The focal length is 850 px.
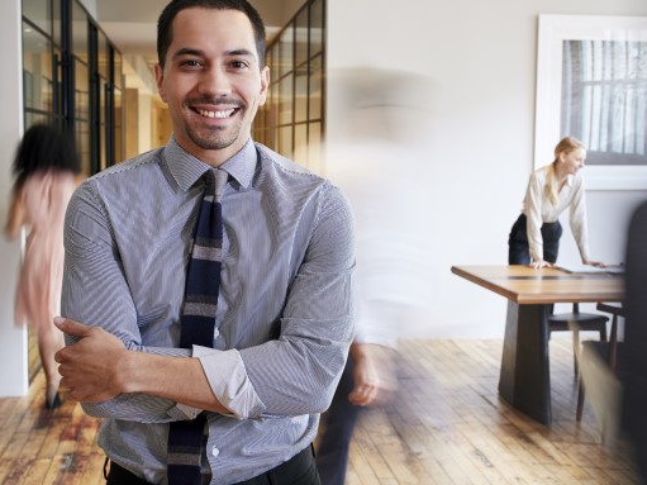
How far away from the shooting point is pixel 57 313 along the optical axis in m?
4.78

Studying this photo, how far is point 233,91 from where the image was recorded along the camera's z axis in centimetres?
154

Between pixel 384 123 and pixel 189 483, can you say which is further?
pixel 384 123

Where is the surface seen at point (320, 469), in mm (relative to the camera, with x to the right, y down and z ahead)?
(-9, 822, 3092)

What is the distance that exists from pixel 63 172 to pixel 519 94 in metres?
3.85

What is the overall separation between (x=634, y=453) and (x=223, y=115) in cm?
90

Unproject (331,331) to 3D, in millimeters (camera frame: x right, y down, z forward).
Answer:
(14, 164, 1574)

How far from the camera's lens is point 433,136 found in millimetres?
6978

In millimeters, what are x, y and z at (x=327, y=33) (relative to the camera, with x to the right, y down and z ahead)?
(31, -1679, 6823)

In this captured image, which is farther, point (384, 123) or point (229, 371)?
point (384, 123)

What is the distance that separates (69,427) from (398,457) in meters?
1.83

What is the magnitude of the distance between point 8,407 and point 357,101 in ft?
10.4

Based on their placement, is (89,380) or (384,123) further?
(384,123)

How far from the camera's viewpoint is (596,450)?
4.33 m

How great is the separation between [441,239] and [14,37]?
365cm

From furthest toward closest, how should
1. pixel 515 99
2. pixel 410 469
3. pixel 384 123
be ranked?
pixel 515 99
pixel 410 469
pixel 384 123

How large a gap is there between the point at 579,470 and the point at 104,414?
10.3ft

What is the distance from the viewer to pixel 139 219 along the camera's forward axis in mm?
1538

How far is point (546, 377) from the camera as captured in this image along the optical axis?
15.9ft

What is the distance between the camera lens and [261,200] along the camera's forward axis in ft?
5.17

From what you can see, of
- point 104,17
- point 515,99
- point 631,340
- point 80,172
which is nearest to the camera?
point 631,340

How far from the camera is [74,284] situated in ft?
5.15

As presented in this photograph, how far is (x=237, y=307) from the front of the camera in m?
1.52
